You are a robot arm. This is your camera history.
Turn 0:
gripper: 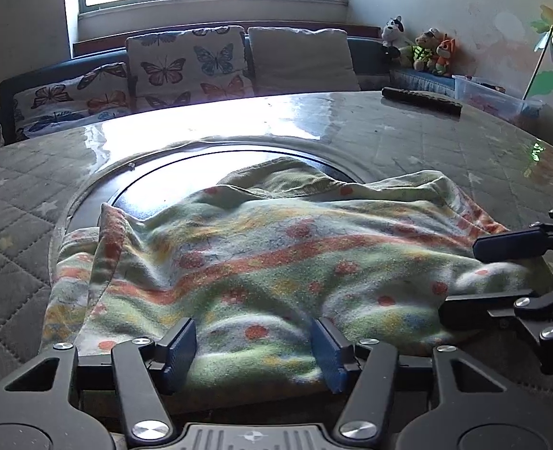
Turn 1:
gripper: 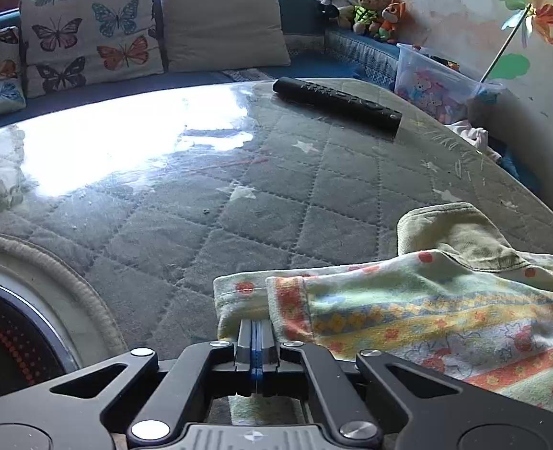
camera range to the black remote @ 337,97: 40.7cm
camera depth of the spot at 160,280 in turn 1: 19.0cm
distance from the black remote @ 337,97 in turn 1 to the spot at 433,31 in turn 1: 147.4cm
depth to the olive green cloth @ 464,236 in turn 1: 23.4cm
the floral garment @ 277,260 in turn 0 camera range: 19.4cm
